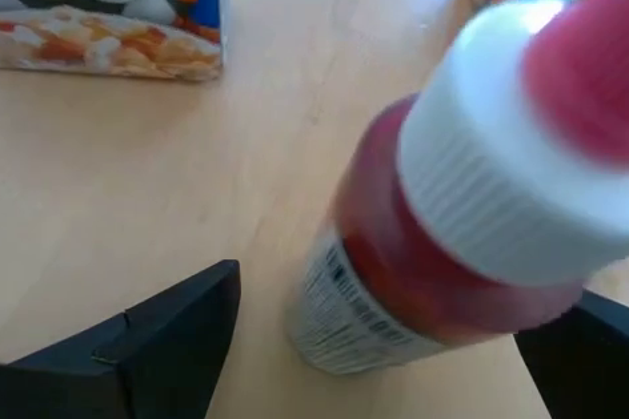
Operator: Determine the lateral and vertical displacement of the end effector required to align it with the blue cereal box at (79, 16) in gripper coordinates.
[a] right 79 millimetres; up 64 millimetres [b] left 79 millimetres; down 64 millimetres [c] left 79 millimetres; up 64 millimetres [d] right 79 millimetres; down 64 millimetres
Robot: [c]
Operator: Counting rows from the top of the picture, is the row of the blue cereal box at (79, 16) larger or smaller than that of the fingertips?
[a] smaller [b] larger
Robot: [a]
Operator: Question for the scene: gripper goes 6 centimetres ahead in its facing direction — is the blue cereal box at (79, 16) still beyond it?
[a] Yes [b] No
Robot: [b]
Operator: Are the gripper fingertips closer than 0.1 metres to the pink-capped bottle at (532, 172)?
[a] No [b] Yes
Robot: [b]
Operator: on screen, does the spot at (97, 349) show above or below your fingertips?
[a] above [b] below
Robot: [b]
